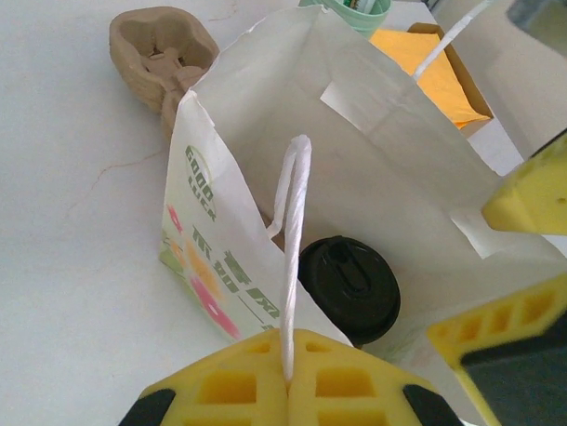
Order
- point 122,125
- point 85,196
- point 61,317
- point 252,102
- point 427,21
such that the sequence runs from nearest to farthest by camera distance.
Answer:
point 252,102, point 61,317, point 85,196, point 122,125, point 427,21

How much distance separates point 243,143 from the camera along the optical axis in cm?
29.3

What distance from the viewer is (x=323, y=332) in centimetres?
16.7

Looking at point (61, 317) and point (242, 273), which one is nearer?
point (242, 273)

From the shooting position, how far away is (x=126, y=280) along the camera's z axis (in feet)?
1.18

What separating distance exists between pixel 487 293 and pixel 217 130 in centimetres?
20.3

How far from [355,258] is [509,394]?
0.20 m

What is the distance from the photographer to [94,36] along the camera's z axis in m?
0.46

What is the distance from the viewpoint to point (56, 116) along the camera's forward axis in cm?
40.2

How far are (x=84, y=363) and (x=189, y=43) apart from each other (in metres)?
0.36

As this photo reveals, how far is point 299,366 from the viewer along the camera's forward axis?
0.235 ft

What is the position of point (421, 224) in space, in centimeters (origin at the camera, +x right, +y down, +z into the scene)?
(9.6, 0.8, 25.5)

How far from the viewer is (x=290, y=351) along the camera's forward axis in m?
0.07

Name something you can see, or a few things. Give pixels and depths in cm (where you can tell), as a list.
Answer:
- desk (59, 176): 37.7 cm
- bag handle (292, 241)

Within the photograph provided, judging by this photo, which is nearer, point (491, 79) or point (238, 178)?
point (238, 178)

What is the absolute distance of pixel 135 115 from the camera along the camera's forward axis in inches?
17.18

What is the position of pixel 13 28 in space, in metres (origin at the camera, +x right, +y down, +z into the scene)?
(-0.320, -0.218, 0.428)

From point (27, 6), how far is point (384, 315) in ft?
1.78
